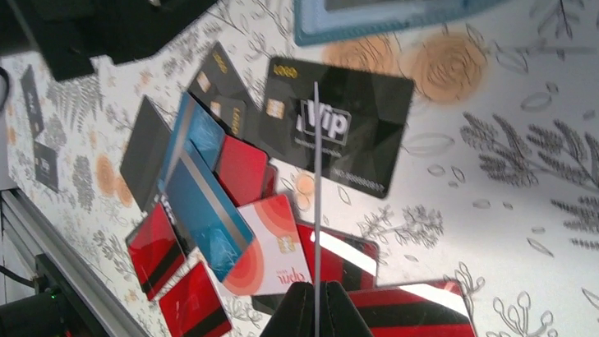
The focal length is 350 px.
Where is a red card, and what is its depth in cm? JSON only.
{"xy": [195, 315], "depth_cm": 26.6}
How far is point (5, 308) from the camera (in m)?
0.386
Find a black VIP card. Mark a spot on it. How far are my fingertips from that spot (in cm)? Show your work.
Where the fingertips would meet: at (320, 299), depth: about 9.5 cm
Black VIP card: at (364, 97), depth: about 16.0 cm
Ahead = object depth - fingertip depth = 16.0 - 9.5 = 6.5 cm
Right of the fingertips: about 2.1 cm
Down from the fingertips: about -6.9 cm
Total distance = sqrt(ahead^2 + right^2 + down^2) = sqrt(6.5^2 + 2.1^2 + (-6.9)^2) = 9.7 cm
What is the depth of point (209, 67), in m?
0.225
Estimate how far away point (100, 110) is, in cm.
33.2
